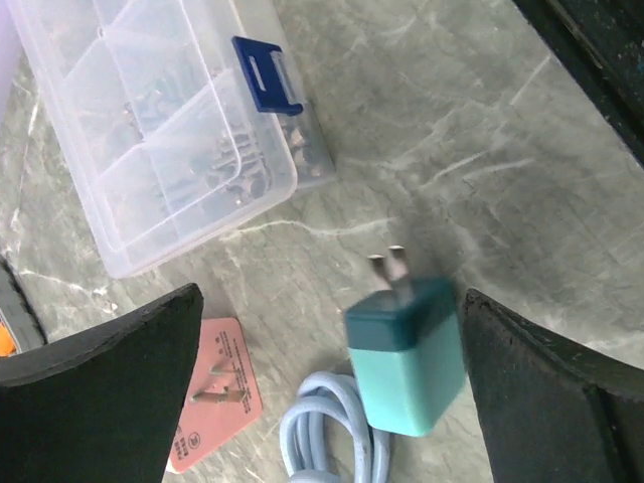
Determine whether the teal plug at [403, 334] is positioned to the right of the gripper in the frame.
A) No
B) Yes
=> B) Yes
